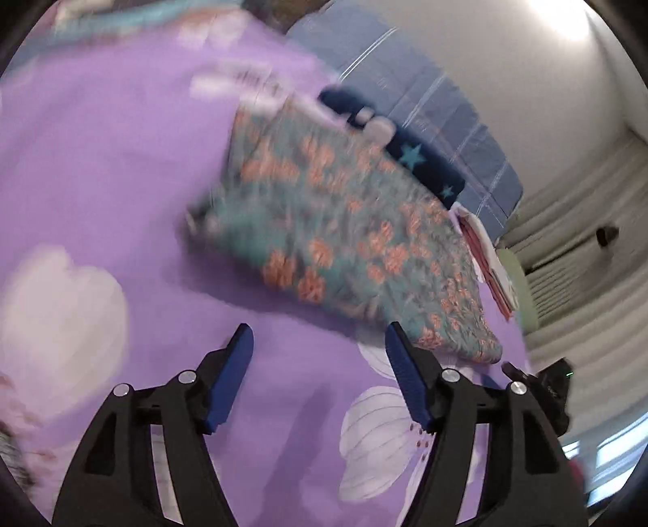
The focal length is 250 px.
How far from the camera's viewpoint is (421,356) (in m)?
0.082

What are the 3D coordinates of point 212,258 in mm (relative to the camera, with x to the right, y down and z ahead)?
(-62, -3, 132)

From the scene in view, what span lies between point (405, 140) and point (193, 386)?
0.500 meters

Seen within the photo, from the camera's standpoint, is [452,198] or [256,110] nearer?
[256,110]

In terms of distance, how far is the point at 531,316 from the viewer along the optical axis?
0.929 metres

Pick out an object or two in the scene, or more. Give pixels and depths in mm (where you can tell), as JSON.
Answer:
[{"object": "purple flowered bedspread", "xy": [101, 161]}, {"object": "blue plaid pillow", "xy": [425, 93], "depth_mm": 799}]

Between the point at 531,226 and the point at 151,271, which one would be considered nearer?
the point at 151,271

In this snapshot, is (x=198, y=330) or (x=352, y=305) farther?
(x=352, y=305)

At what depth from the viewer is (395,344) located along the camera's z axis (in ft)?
0.318

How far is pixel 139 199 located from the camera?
11.9 cm

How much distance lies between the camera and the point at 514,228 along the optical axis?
1.382 m

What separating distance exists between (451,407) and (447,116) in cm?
119.1

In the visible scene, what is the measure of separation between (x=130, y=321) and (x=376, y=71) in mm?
1018

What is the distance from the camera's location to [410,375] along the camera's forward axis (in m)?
0.079

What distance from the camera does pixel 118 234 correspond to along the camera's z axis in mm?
101

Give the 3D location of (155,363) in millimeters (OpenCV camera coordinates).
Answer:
(-74, 44, 86)

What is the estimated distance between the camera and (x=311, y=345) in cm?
13.9

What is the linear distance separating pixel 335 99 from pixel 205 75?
11.52 inches
